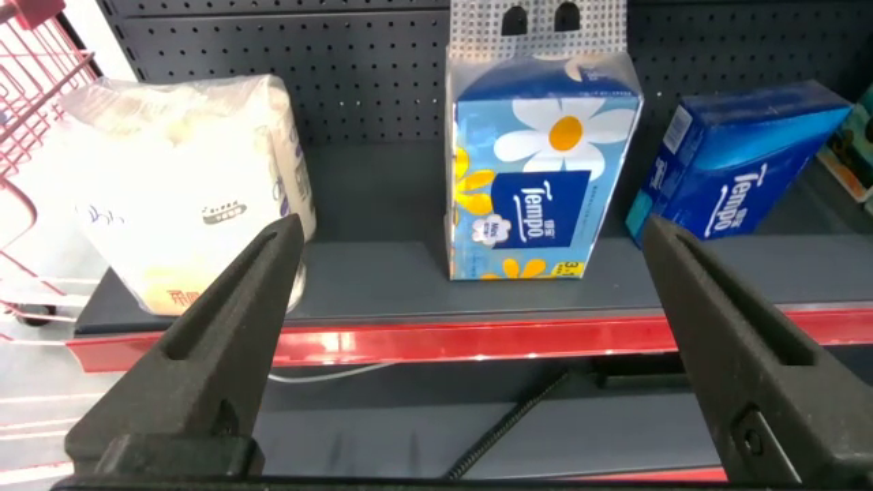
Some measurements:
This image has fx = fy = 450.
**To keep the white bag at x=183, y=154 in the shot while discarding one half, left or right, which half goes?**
right

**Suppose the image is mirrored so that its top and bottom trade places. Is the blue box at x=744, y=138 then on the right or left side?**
right

